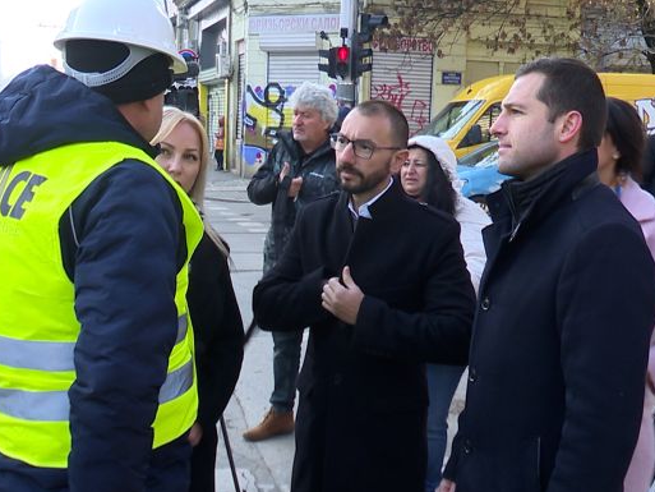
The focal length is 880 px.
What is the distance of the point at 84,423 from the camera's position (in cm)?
163

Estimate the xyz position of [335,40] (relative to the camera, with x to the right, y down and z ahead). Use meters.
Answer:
(0.19, -5.23, 22.45)

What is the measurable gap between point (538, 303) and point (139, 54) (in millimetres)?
1071

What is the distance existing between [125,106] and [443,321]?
140 centimetres

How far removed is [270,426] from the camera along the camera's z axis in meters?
5.15

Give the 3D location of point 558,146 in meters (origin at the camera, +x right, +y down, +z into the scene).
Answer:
(0.56, -0.24, 2.14)

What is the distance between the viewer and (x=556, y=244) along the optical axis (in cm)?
207

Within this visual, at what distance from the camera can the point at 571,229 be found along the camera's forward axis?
206cm

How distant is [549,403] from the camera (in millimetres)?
2073

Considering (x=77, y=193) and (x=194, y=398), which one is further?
(x=194, y=398)

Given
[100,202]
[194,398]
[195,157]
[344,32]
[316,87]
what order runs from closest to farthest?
[100,202], [194,398], [195,157], [316,87], [344,32]

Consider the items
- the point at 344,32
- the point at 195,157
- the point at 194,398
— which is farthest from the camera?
the point at 344,32

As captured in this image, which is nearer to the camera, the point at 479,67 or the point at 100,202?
the point at 100,202

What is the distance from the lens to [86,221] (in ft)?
5.61

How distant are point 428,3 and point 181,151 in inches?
666

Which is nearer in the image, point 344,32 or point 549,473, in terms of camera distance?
point 549,473

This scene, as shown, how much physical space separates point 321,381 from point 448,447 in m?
2.34

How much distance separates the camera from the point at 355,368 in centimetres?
303

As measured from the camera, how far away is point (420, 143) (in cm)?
440

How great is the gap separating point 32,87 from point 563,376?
1.35 meters

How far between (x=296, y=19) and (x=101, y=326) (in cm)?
2239

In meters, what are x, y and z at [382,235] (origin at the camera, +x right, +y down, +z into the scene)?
(0.19, -0.04, 3.08)

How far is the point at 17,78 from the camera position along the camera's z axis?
6.48 ft
